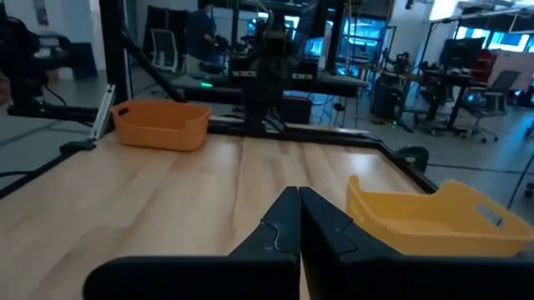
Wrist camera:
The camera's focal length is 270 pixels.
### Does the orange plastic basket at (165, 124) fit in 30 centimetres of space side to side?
Yes

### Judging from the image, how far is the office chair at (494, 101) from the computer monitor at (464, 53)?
86.7 centimetres

